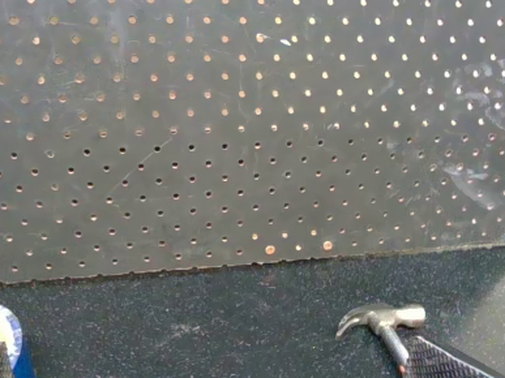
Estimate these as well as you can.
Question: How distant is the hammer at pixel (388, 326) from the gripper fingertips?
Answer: about 23.4 cm

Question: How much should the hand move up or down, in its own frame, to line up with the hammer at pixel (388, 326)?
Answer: 13.3 cm down

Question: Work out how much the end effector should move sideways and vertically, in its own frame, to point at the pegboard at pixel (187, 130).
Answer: 2.1 cm left and 2.2 cm down

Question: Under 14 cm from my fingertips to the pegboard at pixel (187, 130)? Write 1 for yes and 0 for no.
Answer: 0

